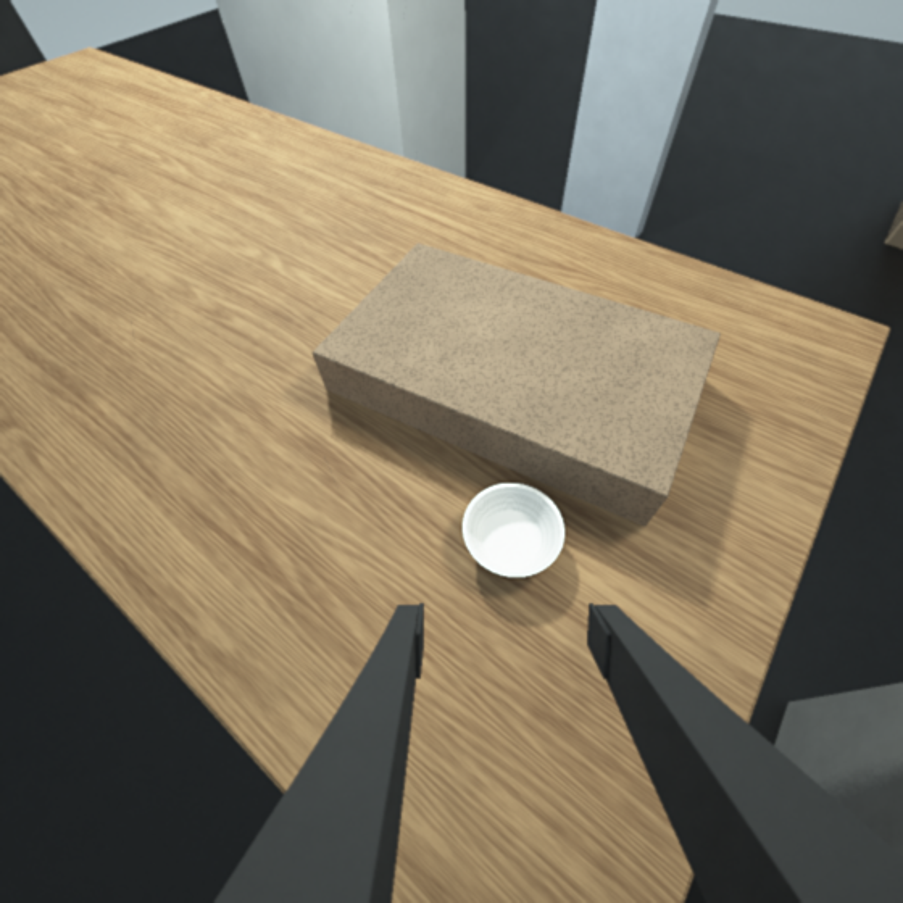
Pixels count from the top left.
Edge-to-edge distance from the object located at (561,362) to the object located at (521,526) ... 0.016 meters
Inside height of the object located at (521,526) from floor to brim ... 0.015 meters
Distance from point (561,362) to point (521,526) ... 0.117 meters
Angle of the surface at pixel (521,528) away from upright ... 90 degrees
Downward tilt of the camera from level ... 57 degrees
